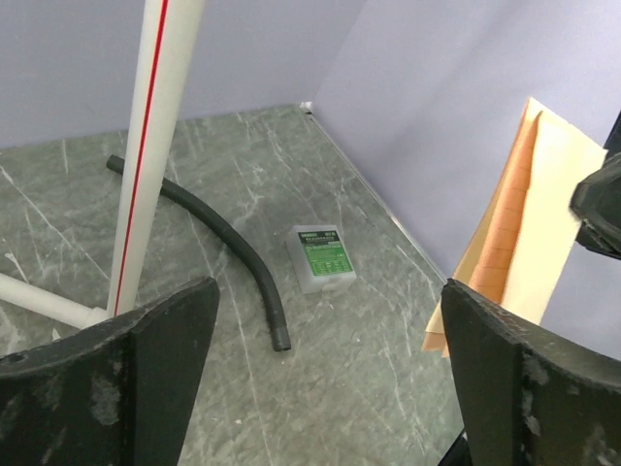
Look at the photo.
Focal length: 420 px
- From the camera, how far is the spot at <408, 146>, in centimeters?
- 84.7 cm
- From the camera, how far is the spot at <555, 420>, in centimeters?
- 6.5 cm
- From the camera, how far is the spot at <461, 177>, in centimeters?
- 78.7 cm
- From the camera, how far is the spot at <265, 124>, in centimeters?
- 86.5 cm
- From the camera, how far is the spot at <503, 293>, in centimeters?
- 17.0 cm
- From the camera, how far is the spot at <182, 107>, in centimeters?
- 75.4 cm
